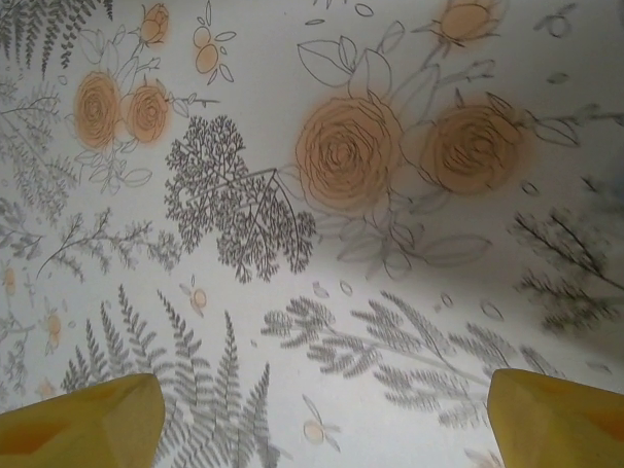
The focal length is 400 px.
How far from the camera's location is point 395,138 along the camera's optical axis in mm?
130

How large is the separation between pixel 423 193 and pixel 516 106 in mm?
35

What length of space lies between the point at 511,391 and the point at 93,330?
0.215 m

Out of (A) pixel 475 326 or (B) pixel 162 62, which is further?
(B) pixel 162 62

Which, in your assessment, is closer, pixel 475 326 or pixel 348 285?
pixel 475 326

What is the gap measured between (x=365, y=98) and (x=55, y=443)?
0.121 m

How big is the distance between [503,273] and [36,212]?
260mm

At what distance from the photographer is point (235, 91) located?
0.533 ft

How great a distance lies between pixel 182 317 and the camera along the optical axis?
18.4 centimetres

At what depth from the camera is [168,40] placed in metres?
0.181

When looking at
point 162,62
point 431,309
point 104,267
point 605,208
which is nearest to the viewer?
point 605,208

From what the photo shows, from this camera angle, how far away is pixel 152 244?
193 millimetres

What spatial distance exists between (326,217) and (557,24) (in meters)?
0.088

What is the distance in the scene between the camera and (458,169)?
4.73 inches

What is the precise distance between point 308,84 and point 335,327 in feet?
0.289

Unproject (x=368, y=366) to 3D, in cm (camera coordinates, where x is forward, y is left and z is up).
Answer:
(13.8, -1.9, -4.6)

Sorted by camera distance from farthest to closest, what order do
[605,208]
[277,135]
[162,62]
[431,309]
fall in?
[162,62] > [277,135] > [431,309] > [605,208]

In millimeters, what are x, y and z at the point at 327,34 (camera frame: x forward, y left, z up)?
(140, -6, 70)

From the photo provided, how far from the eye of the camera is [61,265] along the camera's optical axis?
23.5cm

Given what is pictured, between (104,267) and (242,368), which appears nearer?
(242,368)

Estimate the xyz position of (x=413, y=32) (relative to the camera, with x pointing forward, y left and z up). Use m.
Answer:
(0.125, -0.032, 0.063)

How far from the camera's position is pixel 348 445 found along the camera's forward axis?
143 mm

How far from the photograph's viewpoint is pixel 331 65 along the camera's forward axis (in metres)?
0.140
